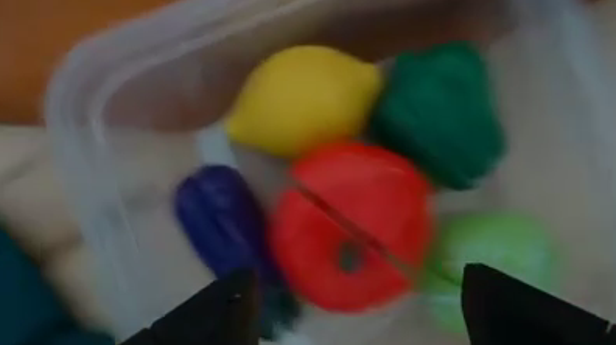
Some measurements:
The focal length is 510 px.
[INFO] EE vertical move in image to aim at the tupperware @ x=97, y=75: up
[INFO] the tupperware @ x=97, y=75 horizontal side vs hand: left
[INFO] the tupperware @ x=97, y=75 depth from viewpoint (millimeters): 163
